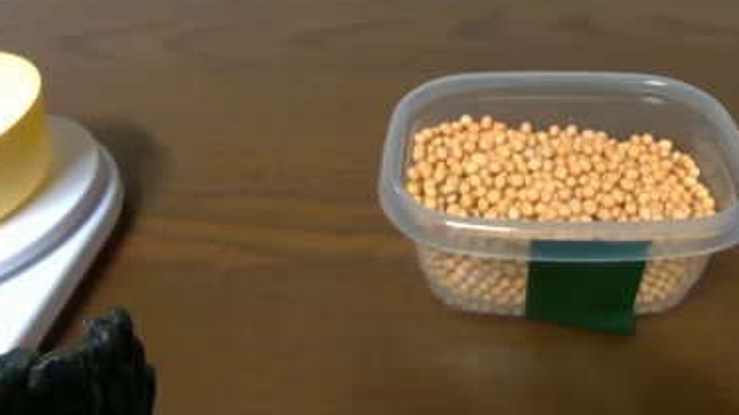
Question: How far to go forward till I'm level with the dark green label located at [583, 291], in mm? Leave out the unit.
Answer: 155

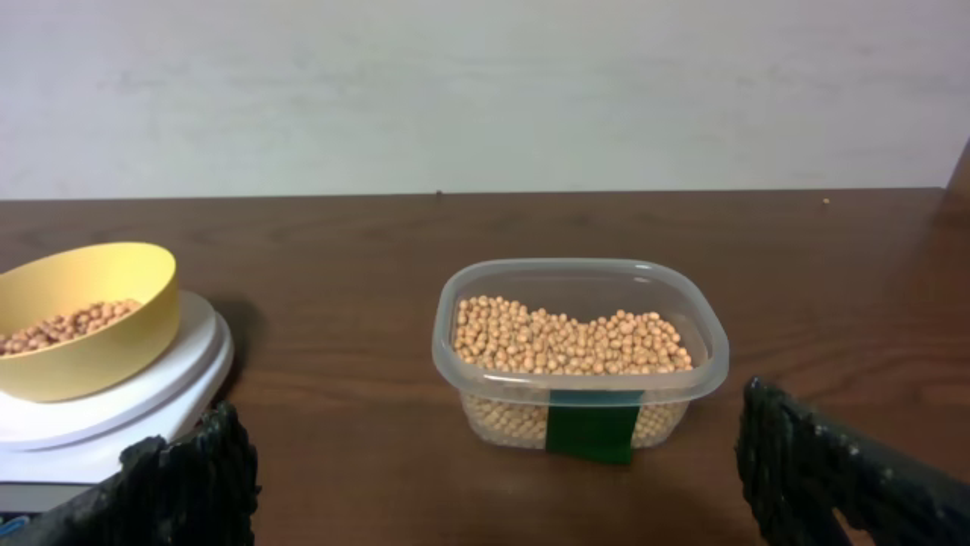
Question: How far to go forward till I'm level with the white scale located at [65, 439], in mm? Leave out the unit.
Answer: 134

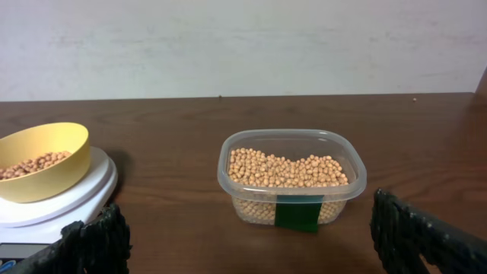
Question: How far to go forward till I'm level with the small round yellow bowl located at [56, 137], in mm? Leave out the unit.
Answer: 235

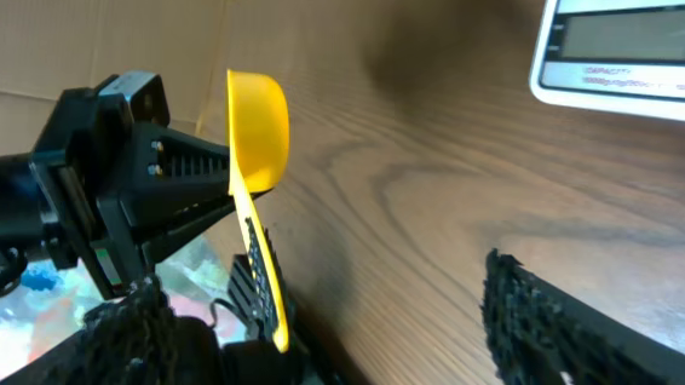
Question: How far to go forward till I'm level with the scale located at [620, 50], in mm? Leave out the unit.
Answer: 111

